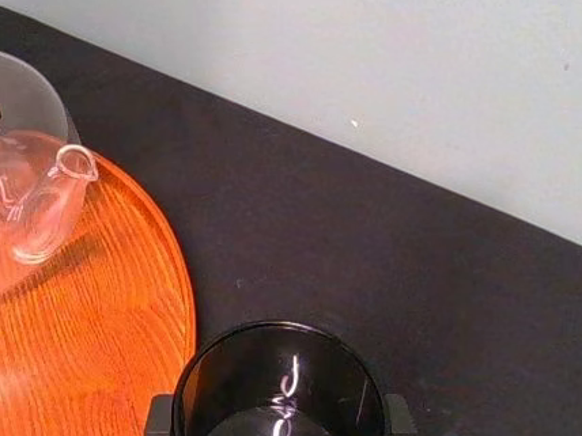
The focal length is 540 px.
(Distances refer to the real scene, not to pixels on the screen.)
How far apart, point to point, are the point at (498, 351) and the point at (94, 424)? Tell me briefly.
Looks like 180 mm.

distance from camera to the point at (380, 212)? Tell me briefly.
Approximately 315 mm.

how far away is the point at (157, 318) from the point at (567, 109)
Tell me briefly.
Roughly 228 mm.

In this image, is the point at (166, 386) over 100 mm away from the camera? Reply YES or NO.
YES

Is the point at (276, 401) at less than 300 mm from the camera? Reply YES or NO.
YES

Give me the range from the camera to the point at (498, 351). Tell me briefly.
It's about 248 mm away.

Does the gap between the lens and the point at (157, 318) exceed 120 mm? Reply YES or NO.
YES

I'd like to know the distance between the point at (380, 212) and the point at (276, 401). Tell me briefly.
My estimate is 149 mm.

